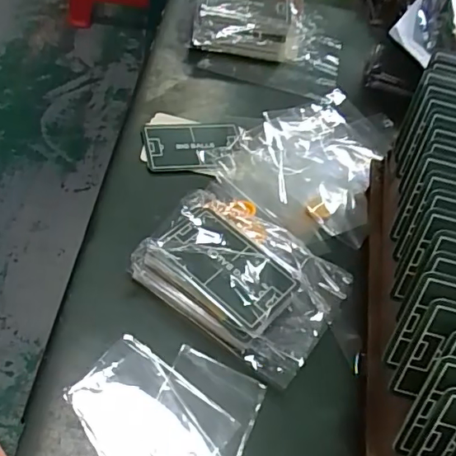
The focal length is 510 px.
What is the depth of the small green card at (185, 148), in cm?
41.9
